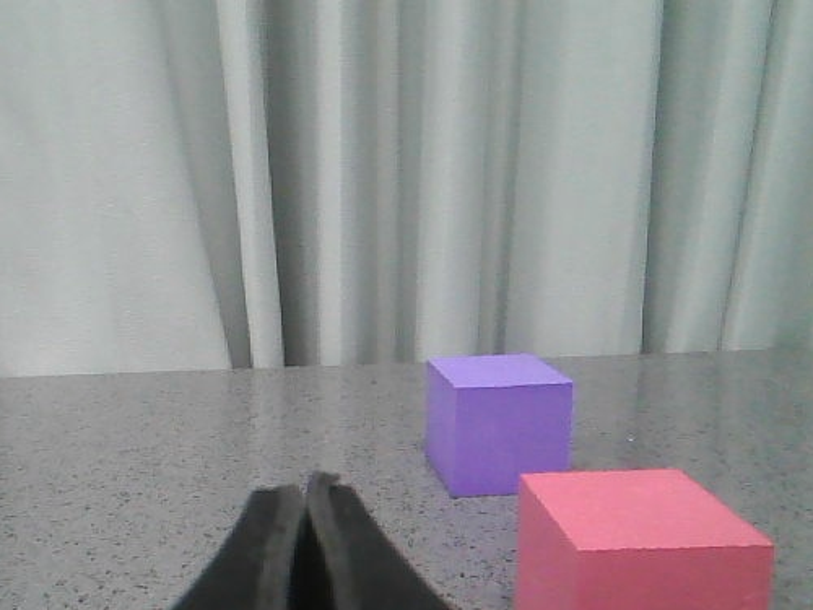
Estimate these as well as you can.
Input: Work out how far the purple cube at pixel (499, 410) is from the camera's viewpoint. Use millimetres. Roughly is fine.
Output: 404
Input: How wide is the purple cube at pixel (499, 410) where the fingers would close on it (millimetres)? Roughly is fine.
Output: 80
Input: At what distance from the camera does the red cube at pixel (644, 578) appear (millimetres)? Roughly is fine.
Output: 242
